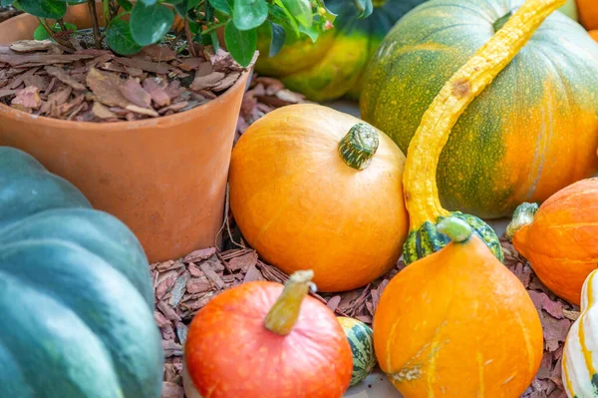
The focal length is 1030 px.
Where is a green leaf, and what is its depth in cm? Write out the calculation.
Location: (240, 43)
Edges: (229, 21), (249, 63)
Size in pixels = sqrt((249 - 229)^2 + (63 - 21)^2) = 47 px
Physical size: about 4.6 cm
Distance from the camera = focal length * physical size / size in pixels = 1030 * 4.6 / 47 = 100.8 cm
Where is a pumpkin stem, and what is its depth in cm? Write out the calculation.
Location: (289, 303)
Edges: (274, 332), (308, 269)
Size in pixels = sqrt((308 - 274)^2 + (332 - 269)^2) = 72 px
Physical size: about 6.4 cm
Distance from the camera = focal length * physical size / size in pixels = 1030 * 6.4 / 72 = 91.6 cm
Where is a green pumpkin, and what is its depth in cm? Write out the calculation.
Location: (359, 347)
Edges: (353, 318), (365, 377)
Size in pixels = sqrt((365 - 353)^2 + (377 - 318)^2) = 60 px
Physical size: about 6.3 cm
Distance from the camera = focal length * physical size / size in pixels = 1030 * 6.3 / 60 = 108.2 cm
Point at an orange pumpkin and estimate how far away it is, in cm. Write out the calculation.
Location: (320, 196)
Edges: (252, 126), (390, 267)
Size in pixels = sqrt((390 - 252)^2 + (267 - 126)^2) = 197 px
Physical size: about 22.2 cm
Distance from the camera = focal length * physical size / size in pixels = 1030 * 22.2 / 197 = 116.1 cm
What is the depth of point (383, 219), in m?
1.164
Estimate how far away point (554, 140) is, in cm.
124.5
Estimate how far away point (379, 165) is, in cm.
118.6
